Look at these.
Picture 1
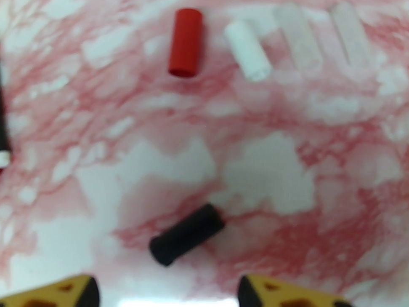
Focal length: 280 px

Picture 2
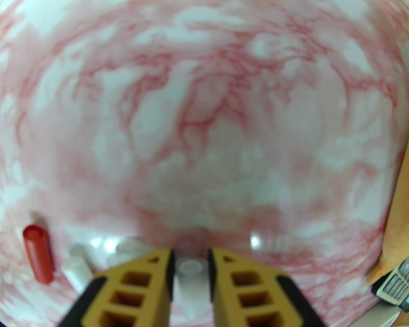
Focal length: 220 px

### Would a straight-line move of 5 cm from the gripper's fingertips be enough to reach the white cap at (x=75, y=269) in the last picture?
No

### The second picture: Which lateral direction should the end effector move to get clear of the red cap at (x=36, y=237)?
Right

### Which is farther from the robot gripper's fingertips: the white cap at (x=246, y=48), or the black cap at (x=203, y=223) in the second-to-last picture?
The white cap

